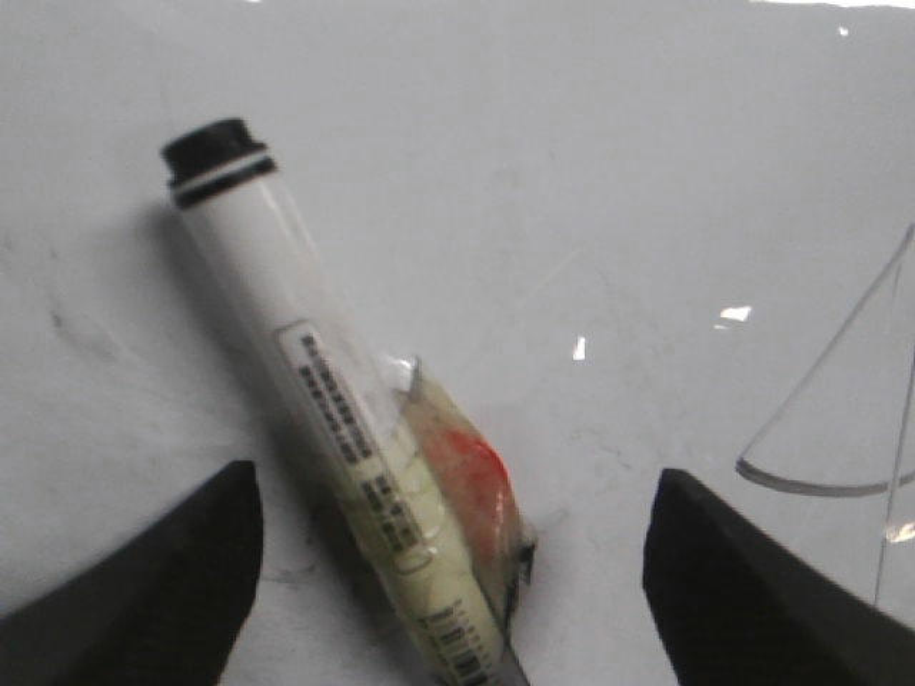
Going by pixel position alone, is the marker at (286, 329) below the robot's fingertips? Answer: No.
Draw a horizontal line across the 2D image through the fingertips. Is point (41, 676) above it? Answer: No.
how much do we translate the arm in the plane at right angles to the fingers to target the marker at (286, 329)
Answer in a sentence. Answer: The planar move that aligns the end effector with the marker at (286, 329) is 25 mm to the left and 33 mm up.
